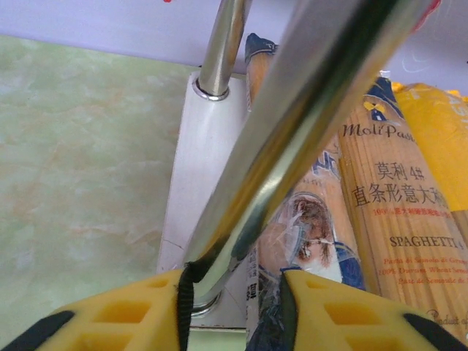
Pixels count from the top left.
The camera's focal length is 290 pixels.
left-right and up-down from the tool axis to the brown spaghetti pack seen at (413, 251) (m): 0.101 to the right, 0.045 down
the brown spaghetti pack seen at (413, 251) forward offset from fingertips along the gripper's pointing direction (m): 0.054
